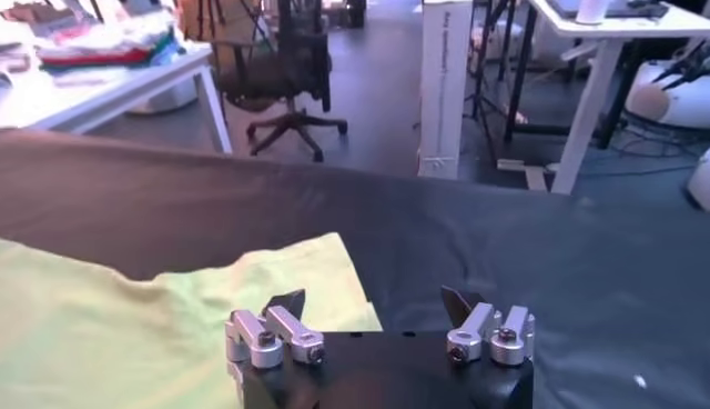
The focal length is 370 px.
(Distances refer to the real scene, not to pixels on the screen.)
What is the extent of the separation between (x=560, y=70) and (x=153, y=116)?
3.132 metres

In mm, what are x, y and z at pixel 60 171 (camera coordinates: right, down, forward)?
(-414, -55, 506)

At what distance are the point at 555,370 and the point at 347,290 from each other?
0.536 ft

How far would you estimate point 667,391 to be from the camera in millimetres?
236

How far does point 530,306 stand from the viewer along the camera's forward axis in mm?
292

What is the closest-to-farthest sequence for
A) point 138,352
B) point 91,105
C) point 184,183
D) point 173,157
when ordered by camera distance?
1. point 138,352
2. point 184,183
3. point 173,157
4. point 91,105

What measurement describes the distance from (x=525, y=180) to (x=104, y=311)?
5.940 ft

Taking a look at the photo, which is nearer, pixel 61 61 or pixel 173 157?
pixel 173 157

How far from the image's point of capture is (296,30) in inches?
66.76

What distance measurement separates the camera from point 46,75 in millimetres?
894

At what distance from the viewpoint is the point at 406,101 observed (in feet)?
8.876

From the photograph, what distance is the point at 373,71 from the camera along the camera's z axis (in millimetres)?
3253

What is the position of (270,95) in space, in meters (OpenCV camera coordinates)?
(-0.430, -0.573, 1.810)

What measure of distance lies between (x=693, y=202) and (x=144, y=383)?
6.999 feet

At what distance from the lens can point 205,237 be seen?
380mm

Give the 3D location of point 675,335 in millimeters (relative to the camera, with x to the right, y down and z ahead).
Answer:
(233, 91, 266)

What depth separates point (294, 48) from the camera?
173.7cm

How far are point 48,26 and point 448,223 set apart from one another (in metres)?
3.638

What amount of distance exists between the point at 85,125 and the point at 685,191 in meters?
2.270

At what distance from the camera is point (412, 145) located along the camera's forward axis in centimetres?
219.4

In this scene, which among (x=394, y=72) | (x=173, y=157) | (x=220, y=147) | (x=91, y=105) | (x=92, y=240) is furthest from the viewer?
(x=394, y=72)

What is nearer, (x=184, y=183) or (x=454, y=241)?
(x=454, y=241)

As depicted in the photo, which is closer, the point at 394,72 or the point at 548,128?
the point at 548,128
